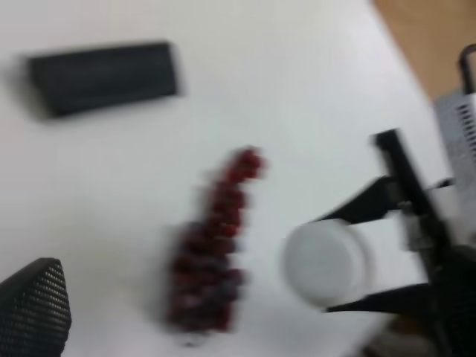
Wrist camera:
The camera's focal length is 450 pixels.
> How far are the gripper fingertips from the cap seen at (325,262)?
A: 8 centimetres B: 12 centimetres
B
